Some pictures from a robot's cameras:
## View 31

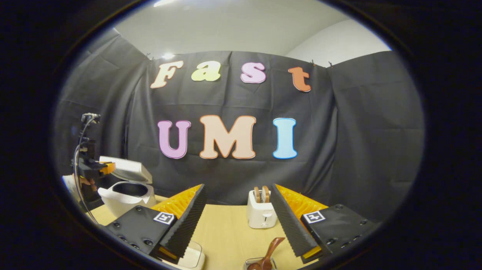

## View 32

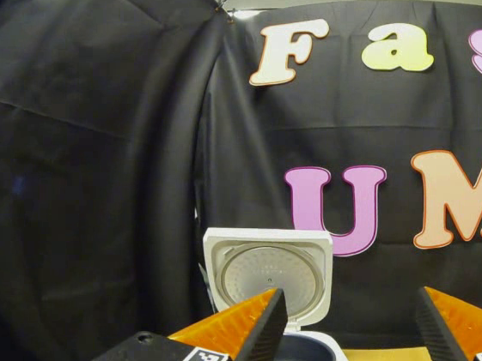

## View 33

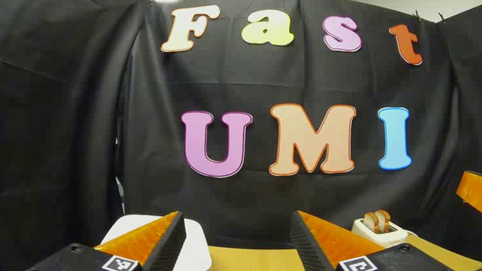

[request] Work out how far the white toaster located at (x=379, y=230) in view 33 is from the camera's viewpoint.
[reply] Roughly 40.7 centimetres from the viewpoint.
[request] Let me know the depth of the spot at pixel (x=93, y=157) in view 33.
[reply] The depth is 66.2 centimetres.
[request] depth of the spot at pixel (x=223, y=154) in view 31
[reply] 76.2 centimetres, roughly.
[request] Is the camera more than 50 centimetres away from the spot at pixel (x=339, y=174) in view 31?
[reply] yes
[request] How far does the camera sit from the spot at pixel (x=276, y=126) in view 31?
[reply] It's 80.0 centimetres away.
